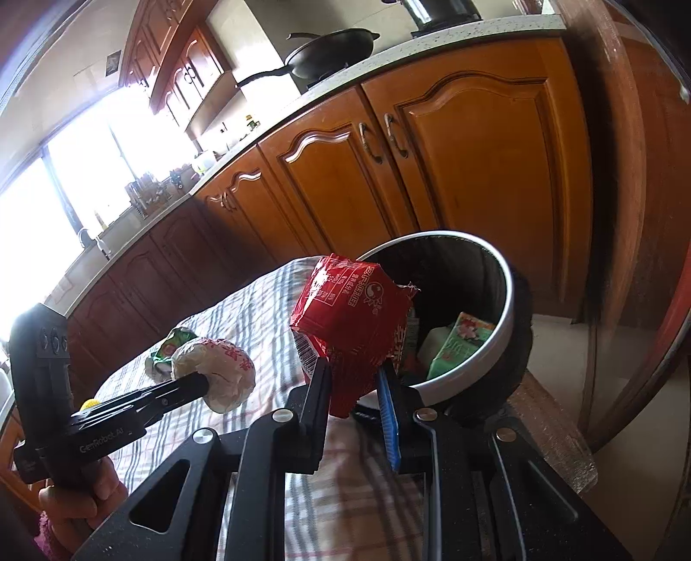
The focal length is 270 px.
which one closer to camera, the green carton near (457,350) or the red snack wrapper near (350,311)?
The red snack wrapper is nearer.

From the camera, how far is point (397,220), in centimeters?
I'd say 70.0 centimeters.

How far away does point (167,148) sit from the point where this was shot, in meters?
Point (167,148) sits about 1.540 meters away.

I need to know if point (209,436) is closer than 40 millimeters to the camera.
No

